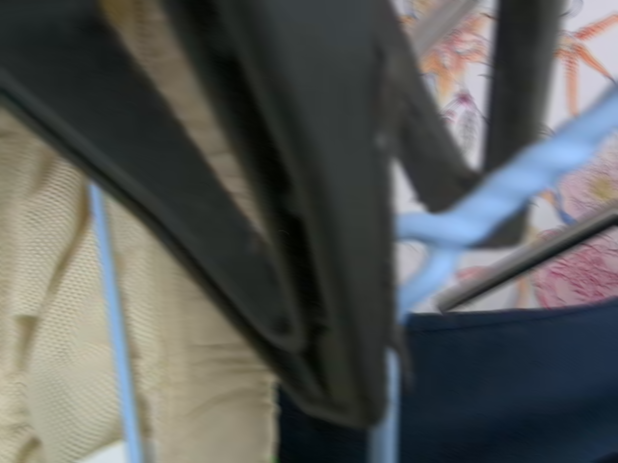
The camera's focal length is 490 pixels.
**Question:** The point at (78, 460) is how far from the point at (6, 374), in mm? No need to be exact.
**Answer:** 34

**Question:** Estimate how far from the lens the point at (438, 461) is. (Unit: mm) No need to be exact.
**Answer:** 290

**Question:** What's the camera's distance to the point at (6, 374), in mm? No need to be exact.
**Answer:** 158

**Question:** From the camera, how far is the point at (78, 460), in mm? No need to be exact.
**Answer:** 145

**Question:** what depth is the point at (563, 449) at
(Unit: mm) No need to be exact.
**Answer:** 235

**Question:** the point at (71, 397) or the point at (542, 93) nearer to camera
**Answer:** point at (542, 93)

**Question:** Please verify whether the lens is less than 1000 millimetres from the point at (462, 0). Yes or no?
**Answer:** yes

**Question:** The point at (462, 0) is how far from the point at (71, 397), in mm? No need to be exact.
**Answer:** 771

